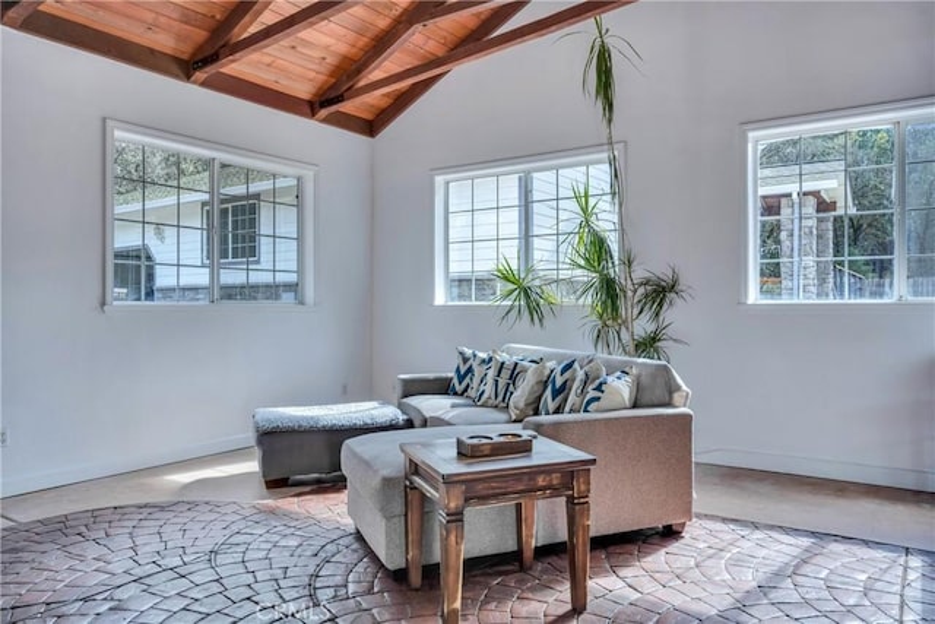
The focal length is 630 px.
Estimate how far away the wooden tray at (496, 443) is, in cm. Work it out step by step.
Edge pixels: (456, 448), (533, 442)
True size ≈ 27.5 cm
Size in pixels = sqrt((533 - 456)^2 + (448 - 442)^2) = 77 px
Depth = focal length * true size / size in pixels = 630 * 27.5 / 77 = 225.0 cm
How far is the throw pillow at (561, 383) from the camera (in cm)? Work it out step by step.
Edge pixels: (570, 359), (547, 415)
True size ≈ 32.2 cm
Size in pixels = sqrt((570 - 547)^2 + (415 - 359)^2) = 61 px
Depth = focal length * true size / size in pixels = 630 * 32.2 / 61 = 332.6 cm
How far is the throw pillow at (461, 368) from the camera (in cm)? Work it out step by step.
Edge pixels: (466, 347), (458, 395)
True size ≈ 34.4 cm
Size in pixels = sqrt((466 - 458)^2 + (395 - 347)^2) = 49 px
Depth = focal length * true size / size in pixels = 630 * 34.4 / 49 = 442.3 cm
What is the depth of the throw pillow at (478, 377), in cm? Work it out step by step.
Edge pixels: (487, 351), (473, 400)
True size ≈ 34.4 cm
Size in pixels = sqrt((487 - 473)^2 + (400 - 351)^2) = 51 px
Depth = focal length * true size / size in pixels = 630 * 34.4 / 51 = 424.9 cm
